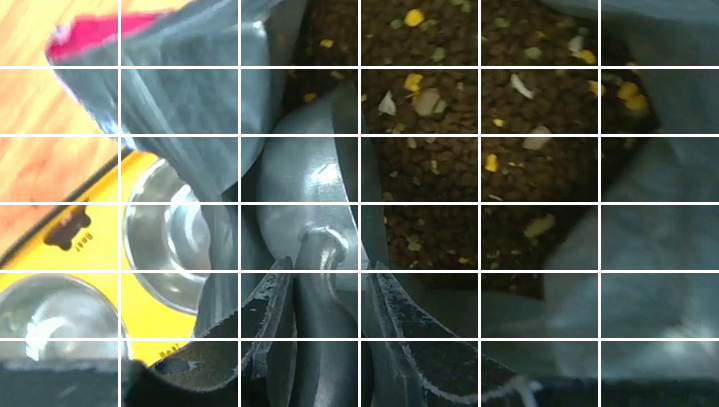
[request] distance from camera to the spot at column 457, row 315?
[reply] 11.6 inches
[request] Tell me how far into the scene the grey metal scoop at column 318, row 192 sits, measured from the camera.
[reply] 6.3 inches
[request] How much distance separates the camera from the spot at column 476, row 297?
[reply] 12.5 inches
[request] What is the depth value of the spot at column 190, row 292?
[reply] 15.9 inches
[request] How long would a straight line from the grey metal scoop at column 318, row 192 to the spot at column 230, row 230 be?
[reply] 1.2 inches
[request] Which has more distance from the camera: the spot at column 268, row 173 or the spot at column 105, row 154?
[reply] The spot at column 105, row 154
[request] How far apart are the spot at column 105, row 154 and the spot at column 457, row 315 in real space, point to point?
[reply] 13.5 inches
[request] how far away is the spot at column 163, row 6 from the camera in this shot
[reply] 17.0 inches
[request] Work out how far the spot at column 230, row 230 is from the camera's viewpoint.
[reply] 6.2 inches
